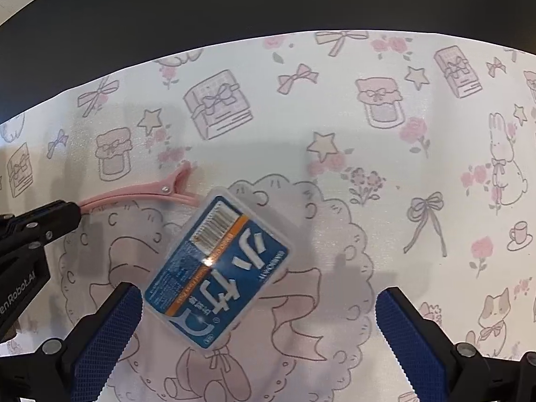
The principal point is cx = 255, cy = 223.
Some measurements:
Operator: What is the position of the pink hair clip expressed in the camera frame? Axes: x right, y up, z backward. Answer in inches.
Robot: (-2.1, 0.4, -6.9)
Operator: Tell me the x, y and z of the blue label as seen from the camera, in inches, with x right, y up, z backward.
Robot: (-0.6, -1.0, -5.6)
